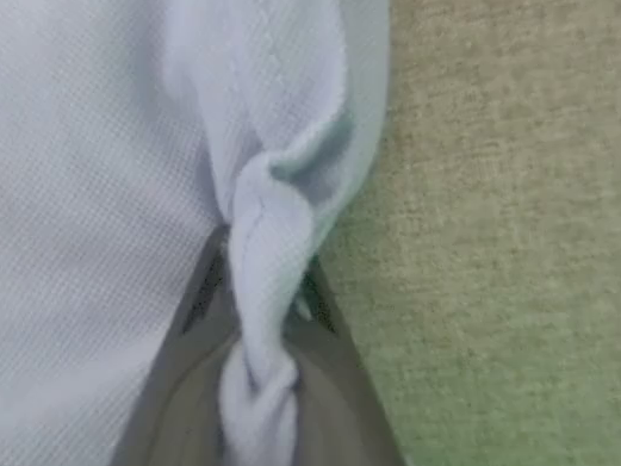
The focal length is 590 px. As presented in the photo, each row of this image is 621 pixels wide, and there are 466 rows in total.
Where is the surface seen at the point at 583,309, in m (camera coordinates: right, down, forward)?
(0.041, 0.011, 0.094)

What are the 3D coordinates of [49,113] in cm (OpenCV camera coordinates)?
(-4.3, -1.9, 9.2)

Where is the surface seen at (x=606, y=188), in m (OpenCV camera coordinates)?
(0.045, -0.007, 0.093)

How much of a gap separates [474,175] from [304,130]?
0.03 m

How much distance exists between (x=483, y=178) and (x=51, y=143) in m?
0.07

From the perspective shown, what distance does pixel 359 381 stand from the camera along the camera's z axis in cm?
7.1

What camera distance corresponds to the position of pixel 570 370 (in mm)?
94

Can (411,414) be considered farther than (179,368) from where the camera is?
Yes

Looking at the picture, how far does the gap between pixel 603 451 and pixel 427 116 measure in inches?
2.23

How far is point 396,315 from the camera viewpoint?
0.10 meters

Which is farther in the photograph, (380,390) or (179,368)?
(380,390)

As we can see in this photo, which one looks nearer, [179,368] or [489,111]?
[179,368]

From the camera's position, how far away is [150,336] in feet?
0.31

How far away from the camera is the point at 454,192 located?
0.10 meters

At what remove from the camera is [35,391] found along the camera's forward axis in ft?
0.31

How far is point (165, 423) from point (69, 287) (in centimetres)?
3.9

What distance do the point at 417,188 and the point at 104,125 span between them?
52 mm

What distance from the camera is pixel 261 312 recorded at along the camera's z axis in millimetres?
77

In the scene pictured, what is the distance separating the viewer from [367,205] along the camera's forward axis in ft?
0.32

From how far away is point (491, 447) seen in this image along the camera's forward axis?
95 mm
